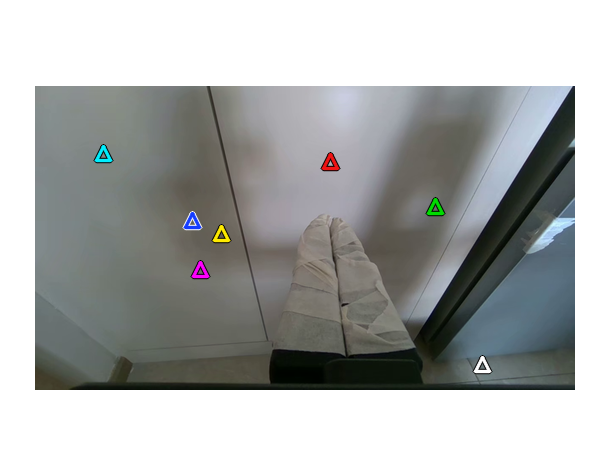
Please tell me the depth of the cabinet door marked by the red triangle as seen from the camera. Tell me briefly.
About 44.1 cm.

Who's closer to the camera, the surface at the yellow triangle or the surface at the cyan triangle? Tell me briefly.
That would be the surface at the cyan triangle.

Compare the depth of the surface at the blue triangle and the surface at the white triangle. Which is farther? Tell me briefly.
The surface at the white triangle is further away.

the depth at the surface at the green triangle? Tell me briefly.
Depth: 53.4 cm.

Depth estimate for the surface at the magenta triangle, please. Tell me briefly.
Around 61.1 cm.

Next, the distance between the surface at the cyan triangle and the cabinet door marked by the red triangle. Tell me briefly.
Approximately 34.1 cm.

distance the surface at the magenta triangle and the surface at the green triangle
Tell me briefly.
About 51.3 cm, straight-line.

